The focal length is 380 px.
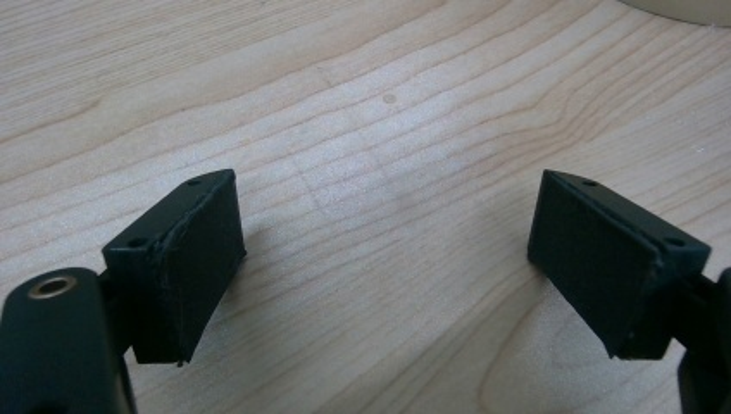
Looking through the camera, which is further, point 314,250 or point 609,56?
point 609,56

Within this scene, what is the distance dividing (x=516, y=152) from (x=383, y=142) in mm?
41

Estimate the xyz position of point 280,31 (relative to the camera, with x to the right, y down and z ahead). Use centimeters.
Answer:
(-3.0, -6.2, 13.2)

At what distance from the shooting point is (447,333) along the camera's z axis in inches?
3.68

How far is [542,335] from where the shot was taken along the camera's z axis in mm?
94

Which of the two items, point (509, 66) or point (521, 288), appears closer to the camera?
point (521, 288)

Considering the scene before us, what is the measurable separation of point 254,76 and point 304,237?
0.193ft

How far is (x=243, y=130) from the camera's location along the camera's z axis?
0.379ft

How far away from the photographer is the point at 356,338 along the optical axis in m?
0.093

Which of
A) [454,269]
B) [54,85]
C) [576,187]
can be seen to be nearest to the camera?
[576,187]

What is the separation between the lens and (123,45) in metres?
0.128

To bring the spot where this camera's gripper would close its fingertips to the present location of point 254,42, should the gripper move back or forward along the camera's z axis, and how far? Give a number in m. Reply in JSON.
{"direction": "forward", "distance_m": 0.022}

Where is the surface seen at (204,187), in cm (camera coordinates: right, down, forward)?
(-3.4, -0.4, 7.9)

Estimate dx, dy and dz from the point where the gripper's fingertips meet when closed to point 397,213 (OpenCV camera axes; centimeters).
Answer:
(0.4, 0.6, -0.2)

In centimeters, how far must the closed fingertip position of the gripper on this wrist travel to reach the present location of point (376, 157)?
1.1

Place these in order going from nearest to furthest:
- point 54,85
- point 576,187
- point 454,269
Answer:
point 576,187
point 454,269
point 54,85

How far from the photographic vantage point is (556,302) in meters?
0.097

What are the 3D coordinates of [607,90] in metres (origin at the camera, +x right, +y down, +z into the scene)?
(0.081, -0.039, 0.125)

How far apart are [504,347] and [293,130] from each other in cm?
8.5

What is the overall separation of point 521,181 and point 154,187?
0.107m

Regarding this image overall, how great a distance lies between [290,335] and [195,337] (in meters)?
0.027

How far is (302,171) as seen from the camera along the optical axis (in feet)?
0.363

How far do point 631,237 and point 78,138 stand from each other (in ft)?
0.473

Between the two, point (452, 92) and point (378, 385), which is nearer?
point (378, 385)

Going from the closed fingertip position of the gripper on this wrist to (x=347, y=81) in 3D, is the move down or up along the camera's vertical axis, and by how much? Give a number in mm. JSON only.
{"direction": "up", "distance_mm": 37}

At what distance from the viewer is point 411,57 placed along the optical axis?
0.422 ft

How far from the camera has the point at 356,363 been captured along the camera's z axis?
0.297 ft
